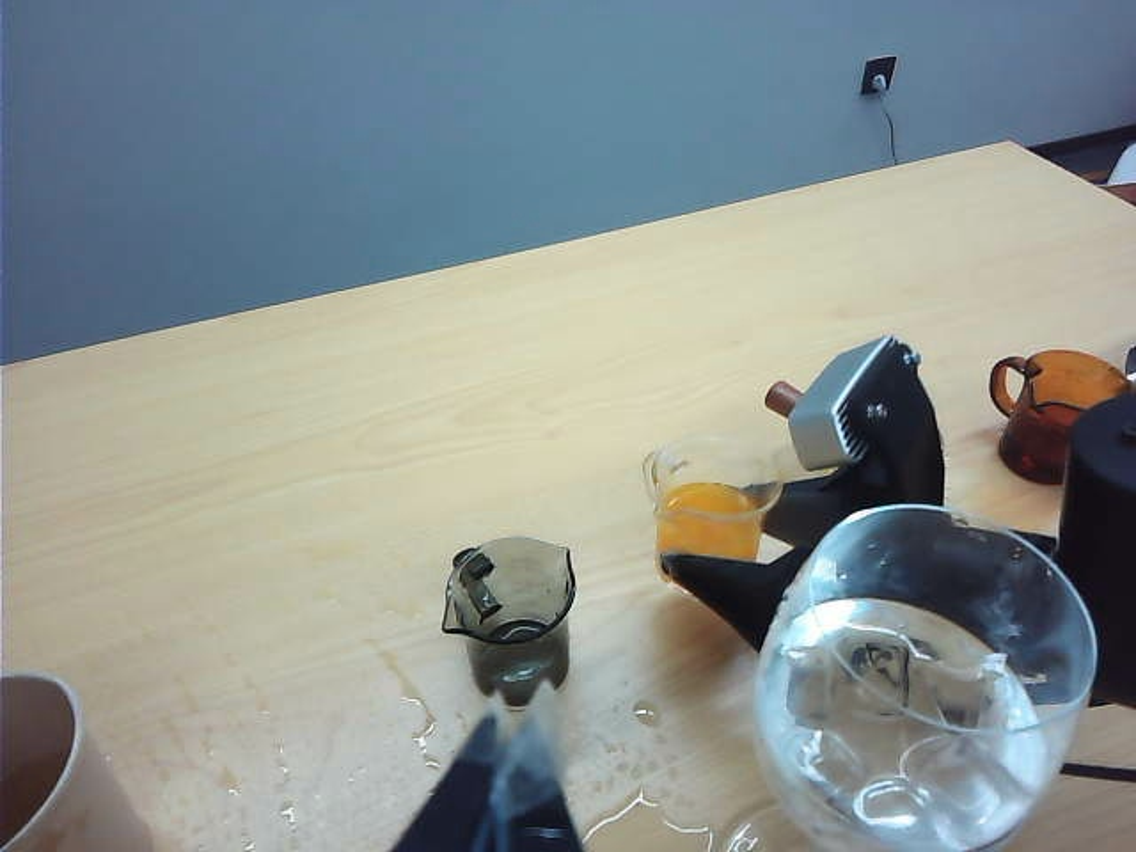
From the image, the width of the orange juice located at (x=712, y=519) is estimated at 1.9 in.
